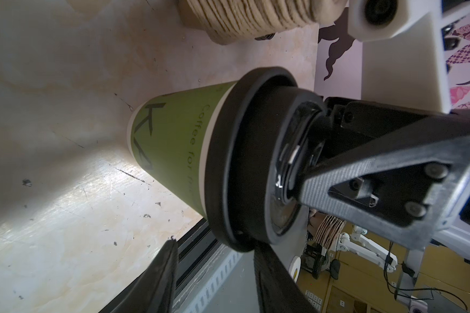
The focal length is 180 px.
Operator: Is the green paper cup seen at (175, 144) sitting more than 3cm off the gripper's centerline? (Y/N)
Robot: Y
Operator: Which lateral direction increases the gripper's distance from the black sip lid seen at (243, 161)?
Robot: left
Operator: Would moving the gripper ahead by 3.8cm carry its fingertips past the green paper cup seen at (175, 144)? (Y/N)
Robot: Y
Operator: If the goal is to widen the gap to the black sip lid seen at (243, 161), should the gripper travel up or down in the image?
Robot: down
